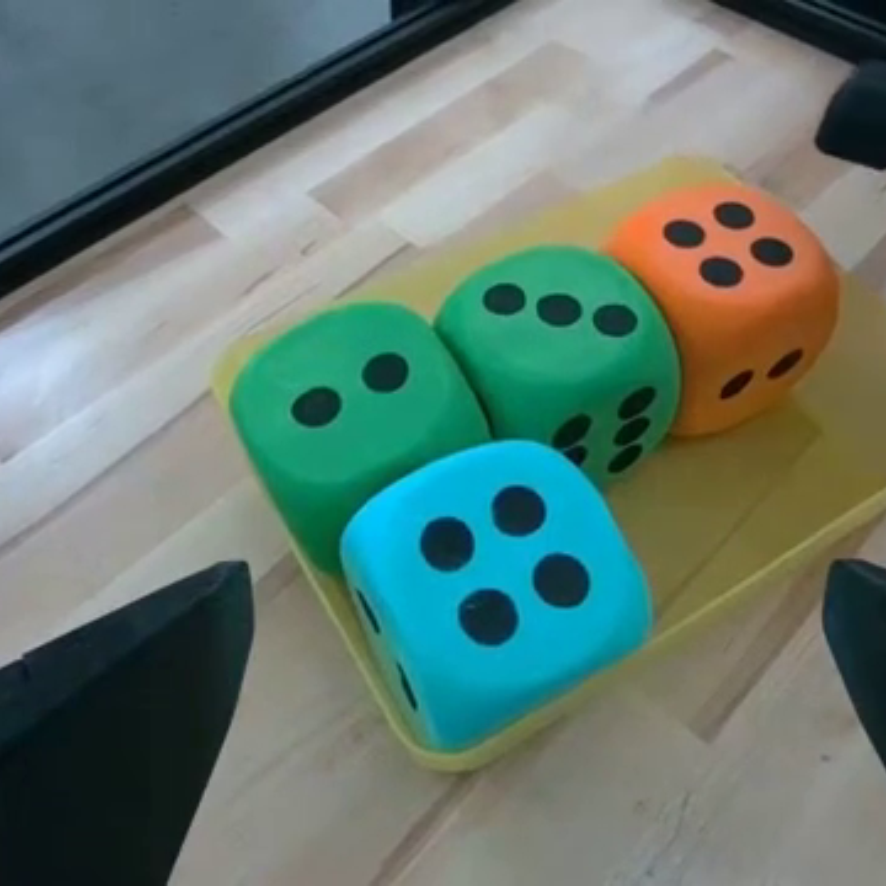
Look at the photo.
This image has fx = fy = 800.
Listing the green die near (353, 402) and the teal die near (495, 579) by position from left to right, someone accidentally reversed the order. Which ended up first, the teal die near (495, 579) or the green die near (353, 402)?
The teal die.
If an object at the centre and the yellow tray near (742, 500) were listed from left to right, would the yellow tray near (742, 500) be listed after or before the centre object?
After.
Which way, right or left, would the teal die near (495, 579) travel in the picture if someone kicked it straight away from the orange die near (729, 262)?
Left.
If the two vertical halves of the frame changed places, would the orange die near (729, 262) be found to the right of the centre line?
No.
